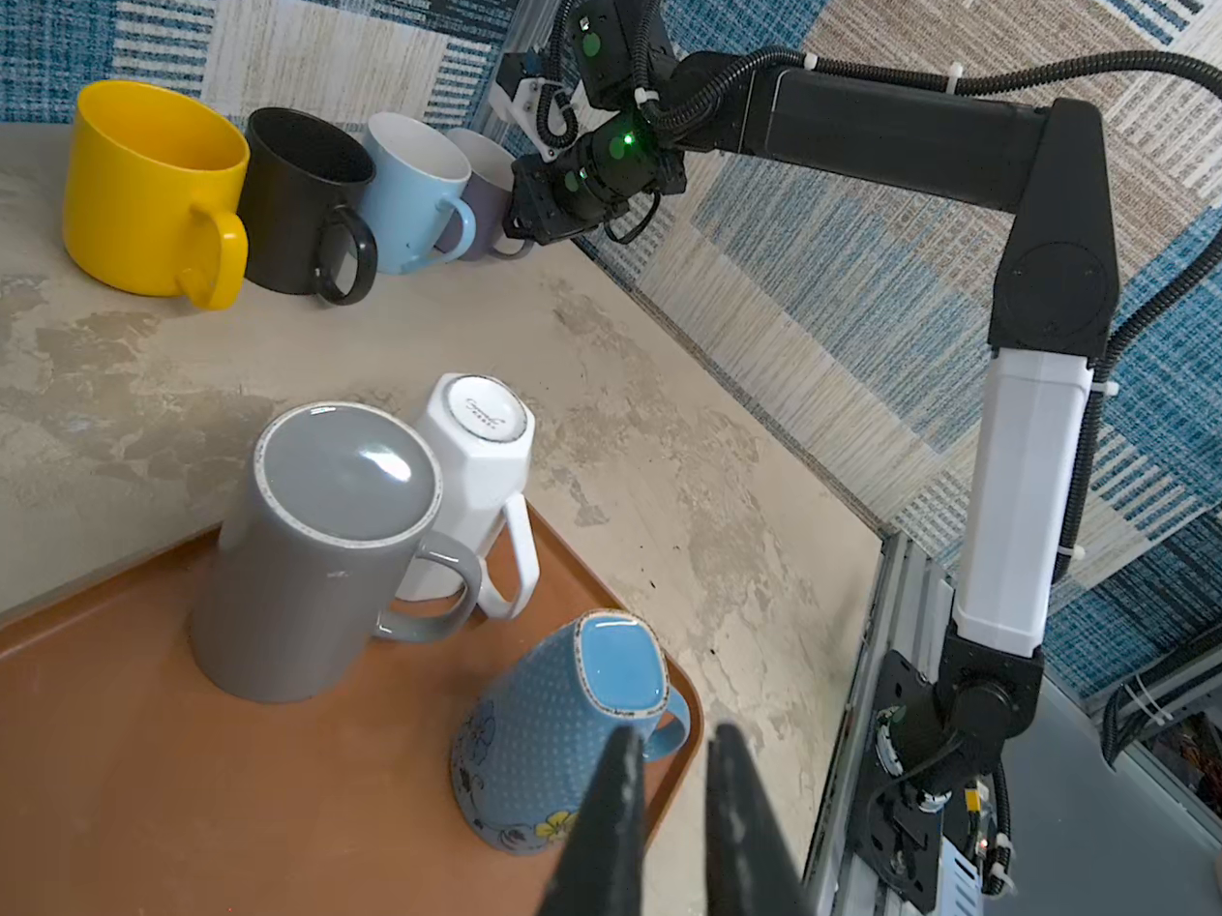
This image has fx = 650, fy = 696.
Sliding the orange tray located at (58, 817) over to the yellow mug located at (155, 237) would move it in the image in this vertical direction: up.
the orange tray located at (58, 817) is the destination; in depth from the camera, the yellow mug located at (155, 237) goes closer
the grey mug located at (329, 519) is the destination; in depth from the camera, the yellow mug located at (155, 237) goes closer
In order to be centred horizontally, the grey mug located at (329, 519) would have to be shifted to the right.
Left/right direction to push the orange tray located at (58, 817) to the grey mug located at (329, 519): right.
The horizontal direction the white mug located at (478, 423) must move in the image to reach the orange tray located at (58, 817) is left.
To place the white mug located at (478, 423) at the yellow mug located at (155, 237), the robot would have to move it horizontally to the left in the image.
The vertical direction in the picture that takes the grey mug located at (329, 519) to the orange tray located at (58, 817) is down.
